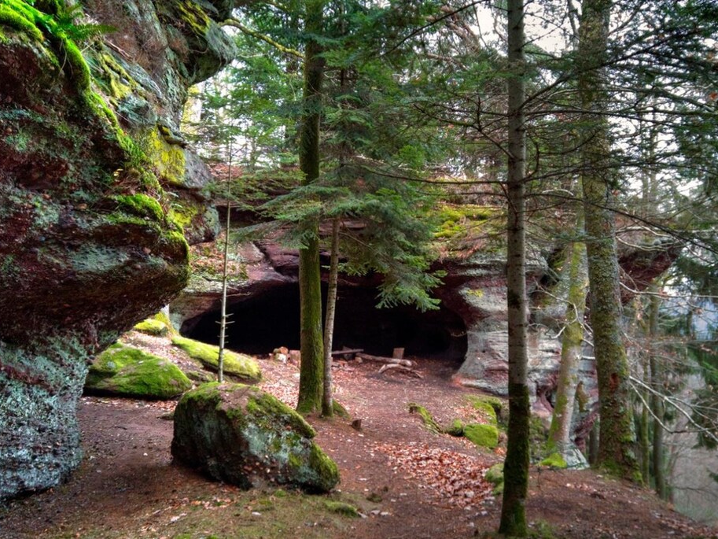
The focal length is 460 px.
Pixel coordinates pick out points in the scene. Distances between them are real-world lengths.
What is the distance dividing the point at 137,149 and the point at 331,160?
5.94 m

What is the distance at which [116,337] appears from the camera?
19.7ft

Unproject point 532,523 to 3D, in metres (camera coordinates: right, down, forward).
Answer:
(1.86, 2.71, 4.84)

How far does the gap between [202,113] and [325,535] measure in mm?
10513

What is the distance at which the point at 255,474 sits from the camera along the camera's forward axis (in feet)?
17.6

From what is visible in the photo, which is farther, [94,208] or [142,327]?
[142,327]

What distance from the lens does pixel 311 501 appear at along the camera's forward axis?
5.26m

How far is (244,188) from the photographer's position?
31.2 feet

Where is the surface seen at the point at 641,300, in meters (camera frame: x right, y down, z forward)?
(9.34, 1.01, 14.78)

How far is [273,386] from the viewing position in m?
11.8

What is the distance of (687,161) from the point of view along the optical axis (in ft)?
13.7

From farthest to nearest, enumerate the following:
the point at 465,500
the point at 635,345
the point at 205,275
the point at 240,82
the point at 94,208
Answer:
1. the point at 205,275
2. the point at 240,82
3. the point at 635,345
4. the point at 465,500
5. the point at 94,208

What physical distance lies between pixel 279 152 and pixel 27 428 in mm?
7789

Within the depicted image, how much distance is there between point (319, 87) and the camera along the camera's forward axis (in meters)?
9.06

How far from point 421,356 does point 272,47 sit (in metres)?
13.0

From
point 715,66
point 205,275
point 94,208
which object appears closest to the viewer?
point 715,66

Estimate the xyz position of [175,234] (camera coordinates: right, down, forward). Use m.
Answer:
(-1.97, -0.38, 5.13)

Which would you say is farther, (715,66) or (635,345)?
(635,345)

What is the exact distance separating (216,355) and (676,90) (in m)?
10.6

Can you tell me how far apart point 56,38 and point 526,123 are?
4633mm

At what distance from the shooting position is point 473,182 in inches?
175

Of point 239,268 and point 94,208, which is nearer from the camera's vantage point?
point 94,208

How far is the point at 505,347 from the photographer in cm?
1507
